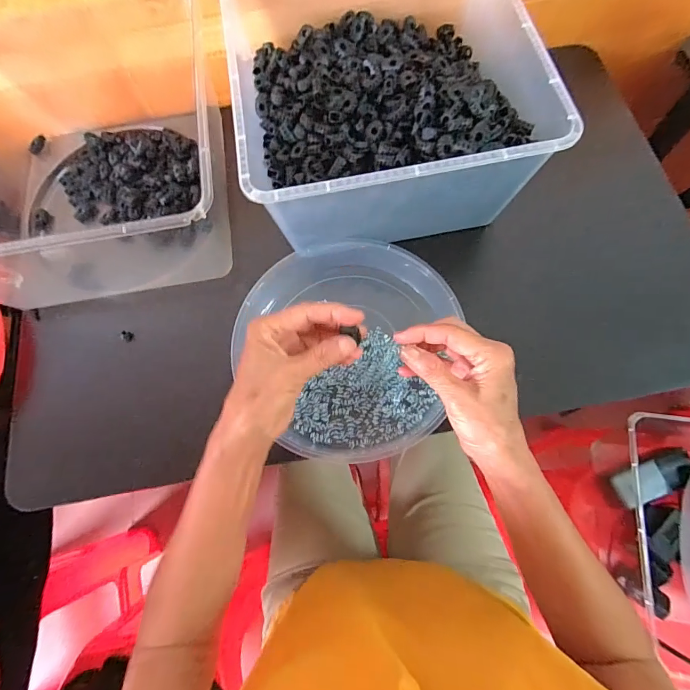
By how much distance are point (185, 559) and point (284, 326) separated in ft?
0.628

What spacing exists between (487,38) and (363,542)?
2.181ft

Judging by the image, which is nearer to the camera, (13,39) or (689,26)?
(13,39)

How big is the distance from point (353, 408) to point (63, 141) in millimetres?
543

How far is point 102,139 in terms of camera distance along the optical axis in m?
0.526

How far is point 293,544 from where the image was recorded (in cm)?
56.3

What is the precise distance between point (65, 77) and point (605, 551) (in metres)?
0.980

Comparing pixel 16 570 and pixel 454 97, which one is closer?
pixel 454 97

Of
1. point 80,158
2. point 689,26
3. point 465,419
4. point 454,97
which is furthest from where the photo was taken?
point 689,26

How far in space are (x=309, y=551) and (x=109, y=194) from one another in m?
0.557

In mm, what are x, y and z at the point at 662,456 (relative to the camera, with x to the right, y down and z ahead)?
(490, 172, 599)

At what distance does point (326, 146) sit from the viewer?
38.8 cm

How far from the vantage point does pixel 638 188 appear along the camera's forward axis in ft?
1.629

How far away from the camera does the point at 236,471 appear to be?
0.291 metres

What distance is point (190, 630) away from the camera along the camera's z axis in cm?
29.6

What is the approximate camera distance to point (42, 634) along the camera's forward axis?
99.7 centimetres

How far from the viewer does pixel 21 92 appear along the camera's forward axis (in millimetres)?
496

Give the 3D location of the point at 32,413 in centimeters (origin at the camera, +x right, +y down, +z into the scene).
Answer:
(-33.5, 7.3, 41.6)

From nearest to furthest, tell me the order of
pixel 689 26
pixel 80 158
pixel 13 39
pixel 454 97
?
pixel 454 97
pixel 13 39
pixel 80 158
pixel 689 26

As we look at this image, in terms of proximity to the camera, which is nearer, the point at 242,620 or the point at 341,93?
the point at 341,93

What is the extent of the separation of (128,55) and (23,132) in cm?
18.2

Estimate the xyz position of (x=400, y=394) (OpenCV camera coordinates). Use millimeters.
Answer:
(57, 51, 400)

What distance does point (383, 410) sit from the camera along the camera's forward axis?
0.398 meters
